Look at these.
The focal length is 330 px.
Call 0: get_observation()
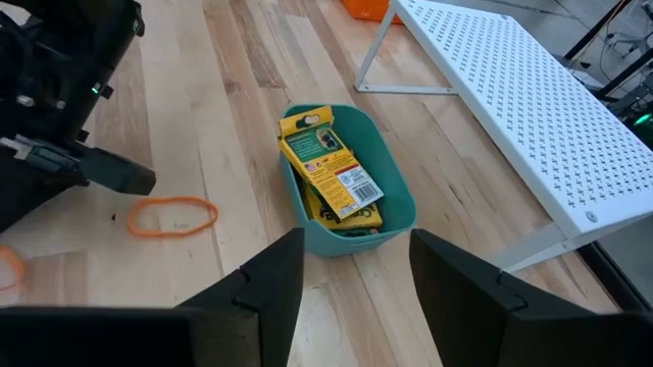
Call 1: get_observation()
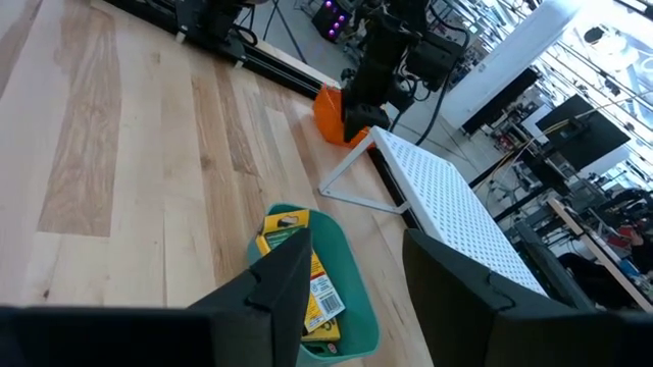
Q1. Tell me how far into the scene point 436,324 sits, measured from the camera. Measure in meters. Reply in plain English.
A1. Approximately 0.081 meters.

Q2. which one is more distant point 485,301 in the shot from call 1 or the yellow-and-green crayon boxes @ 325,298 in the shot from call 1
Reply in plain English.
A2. That would be the yellow-and-green crayon boxes @ 325,298 in the shot from call 1.

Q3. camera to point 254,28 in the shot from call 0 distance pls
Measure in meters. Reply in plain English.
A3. The camera is 0.504 meters from point 254,28 in the shot from call 0.

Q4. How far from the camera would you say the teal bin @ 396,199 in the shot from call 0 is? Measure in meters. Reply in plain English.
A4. The teal bin @ 396,199 in the shot from call 0 sits about 0.333 meters away.

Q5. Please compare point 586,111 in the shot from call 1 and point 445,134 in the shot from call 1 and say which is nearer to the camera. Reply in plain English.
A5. Point 586,111 in the shot from call 1 is closest.

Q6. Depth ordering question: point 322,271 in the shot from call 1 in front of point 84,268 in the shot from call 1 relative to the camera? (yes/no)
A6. No.

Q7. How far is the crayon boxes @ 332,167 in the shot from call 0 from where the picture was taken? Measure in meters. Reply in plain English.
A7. About 0.329 meters from the camera.

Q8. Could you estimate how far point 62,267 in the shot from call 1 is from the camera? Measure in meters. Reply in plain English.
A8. Roughly 0.239 meters from the viewpoint.

